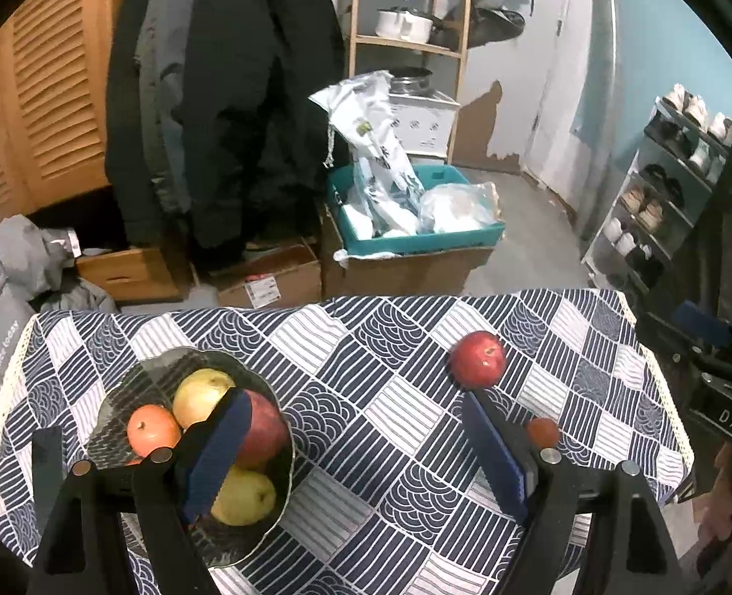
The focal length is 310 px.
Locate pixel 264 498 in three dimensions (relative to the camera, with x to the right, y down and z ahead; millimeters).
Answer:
(-85, 171, 215)

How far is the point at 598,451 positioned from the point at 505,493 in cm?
40.3

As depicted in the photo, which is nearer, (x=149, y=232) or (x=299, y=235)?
(x=149, y=232)

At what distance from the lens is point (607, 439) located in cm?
31.4

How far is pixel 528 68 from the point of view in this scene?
1.229 meters

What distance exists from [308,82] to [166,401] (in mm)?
567

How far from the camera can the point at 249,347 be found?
35.2 cm

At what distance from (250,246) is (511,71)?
64.61 inches

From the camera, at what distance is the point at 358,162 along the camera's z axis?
55.4cm

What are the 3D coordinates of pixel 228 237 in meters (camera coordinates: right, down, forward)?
(-0.272, -0.122, 0.570)

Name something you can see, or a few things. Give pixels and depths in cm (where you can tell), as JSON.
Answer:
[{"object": "loose red apple", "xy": [478, 359], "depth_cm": 32.7}, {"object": "glass bowl", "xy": [119, 411]}, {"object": "shoe rack", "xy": [662, 193]}, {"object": "teal crate", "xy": [423, 239], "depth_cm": 57.7}, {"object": "small orange", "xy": [543, 432], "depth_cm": 29.3}]

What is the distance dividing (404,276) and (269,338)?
35.9 cm

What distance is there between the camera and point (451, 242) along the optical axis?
1.988 feet

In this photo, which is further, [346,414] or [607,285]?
[607,285]

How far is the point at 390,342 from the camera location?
0.384m

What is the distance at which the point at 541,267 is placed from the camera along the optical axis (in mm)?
1151

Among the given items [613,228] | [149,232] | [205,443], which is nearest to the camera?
[205,443]

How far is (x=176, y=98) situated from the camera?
0.373 m
